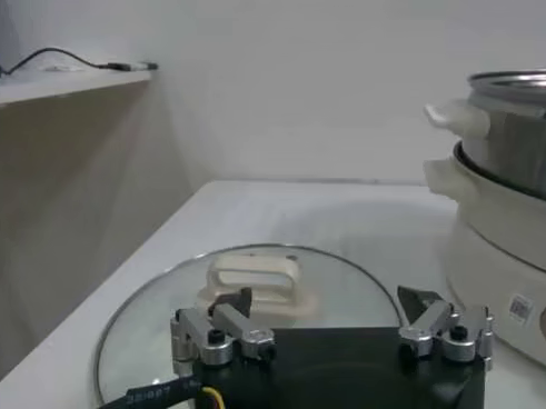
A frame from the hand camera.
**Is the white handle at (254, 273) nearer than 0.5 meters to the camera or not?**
Yes.

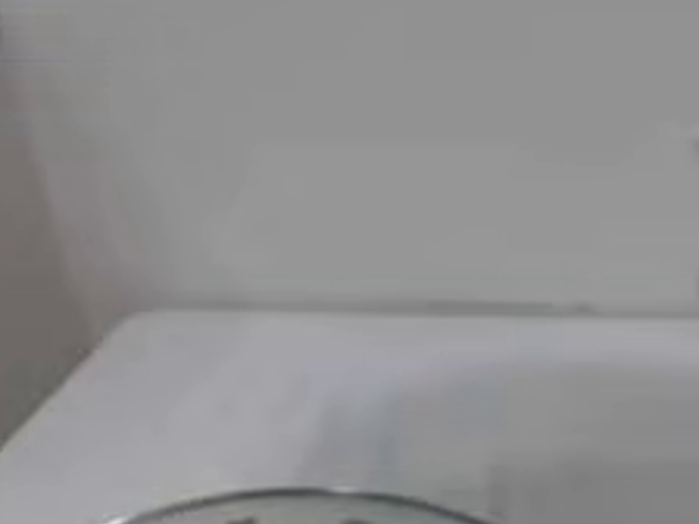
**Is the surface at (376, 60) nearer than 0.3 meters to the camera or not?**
No.

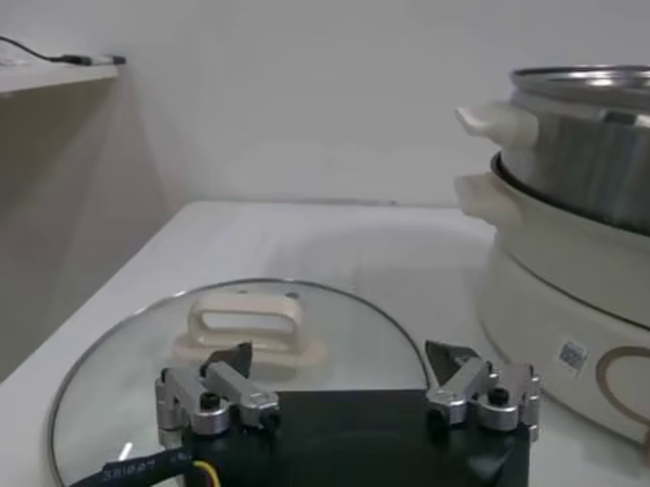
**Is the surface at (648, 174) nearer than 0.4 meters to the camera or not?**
Yes.

